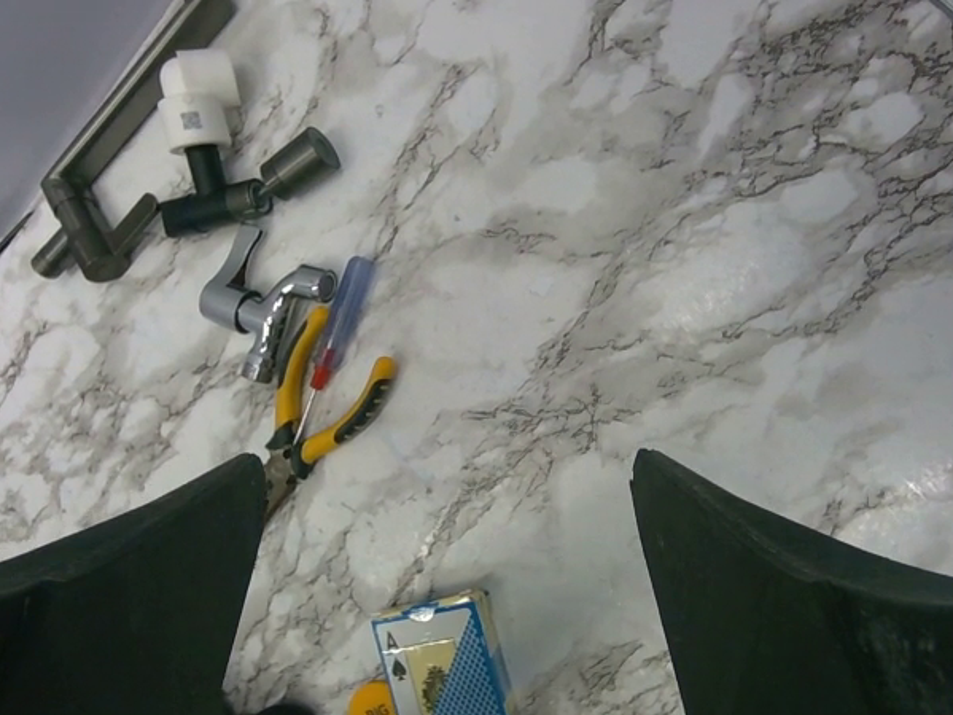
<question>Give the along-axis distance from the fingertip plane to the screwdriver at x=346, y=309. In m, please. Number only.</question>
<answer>0.196</answer>
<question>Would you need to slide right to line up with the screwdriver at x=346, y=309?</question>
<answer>Nope.</answer>
